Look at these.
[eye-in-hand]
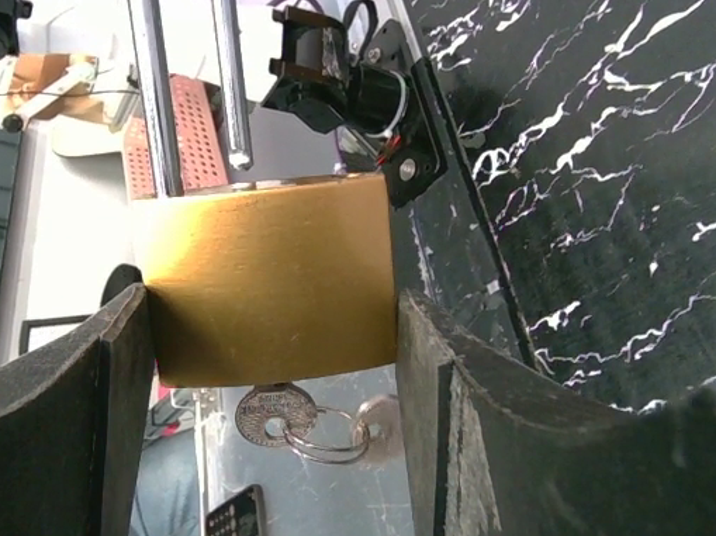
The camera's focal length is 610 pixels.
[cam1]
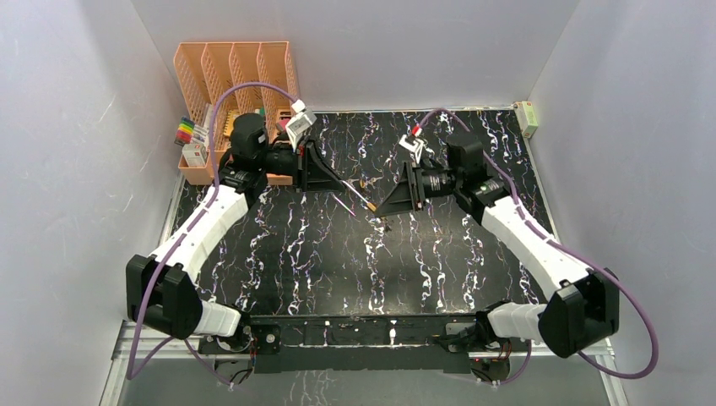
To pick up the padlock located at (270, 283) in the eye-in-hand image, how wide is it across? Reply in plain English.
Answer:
Roughly 5.5 centimetres.
